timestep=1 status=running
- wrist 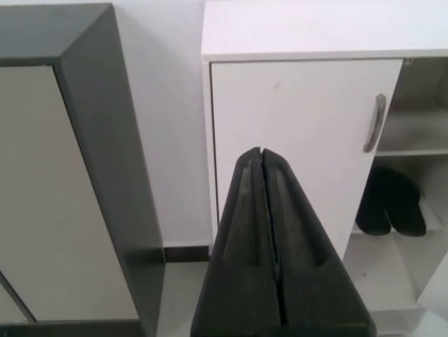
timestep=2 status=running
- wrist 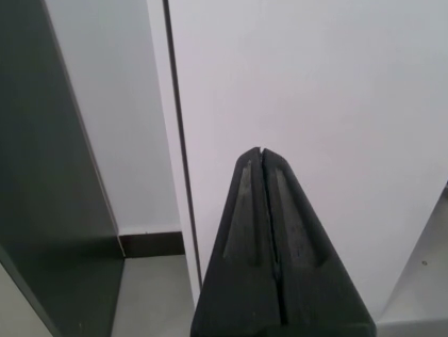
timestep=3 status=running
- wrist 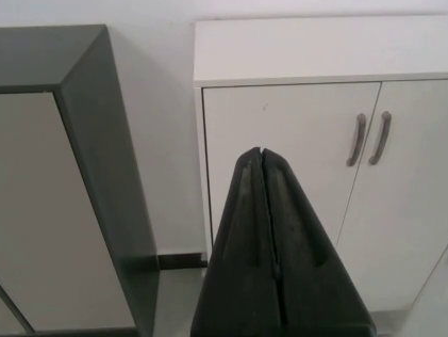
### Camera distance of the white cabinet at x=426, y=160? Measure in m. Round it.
0.55 metres

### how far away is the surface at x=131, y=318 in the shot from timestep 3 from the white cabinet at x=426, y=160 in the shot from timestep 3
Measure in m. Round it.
0.69 metres

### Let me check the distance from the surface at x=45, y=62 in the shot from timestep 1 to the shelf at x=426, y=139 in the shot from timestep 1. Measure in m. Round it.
0.61 metres

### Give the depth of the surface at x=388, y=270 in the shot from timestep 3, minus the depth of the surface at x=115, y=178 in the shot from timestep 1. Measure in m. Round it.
0.12 metres

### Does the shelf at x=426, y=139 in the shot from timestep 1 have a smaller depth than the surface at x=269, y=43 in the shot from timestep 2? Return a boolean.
False

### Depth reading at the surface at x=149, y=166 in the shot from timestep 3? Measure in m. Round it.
0.87 metres

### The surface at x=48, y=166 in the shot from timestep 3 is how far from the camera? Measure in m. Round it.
0.52 metres

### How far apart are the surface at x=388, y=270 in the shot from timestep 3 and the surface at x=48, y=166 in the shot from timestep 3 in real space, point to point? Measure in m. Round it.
0.67 metres

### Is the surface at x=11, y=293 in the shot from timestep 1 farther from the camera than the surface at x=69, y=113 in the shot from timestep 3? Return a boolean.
True

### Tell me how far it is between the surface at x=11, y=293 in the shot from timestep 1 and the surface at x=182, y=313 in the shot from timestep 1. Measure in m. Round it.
0.43 metres

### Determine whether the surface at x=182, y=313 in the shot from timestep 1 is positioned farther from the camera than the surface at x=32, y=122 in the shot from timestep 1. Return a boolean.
True

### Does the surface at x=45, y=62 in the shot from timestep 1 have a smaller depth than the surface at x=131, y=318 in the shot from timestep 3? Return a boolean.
True

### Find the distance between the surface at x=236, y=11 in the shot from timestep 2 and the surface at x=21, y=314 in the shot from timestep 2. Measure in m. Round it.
0.41 metres

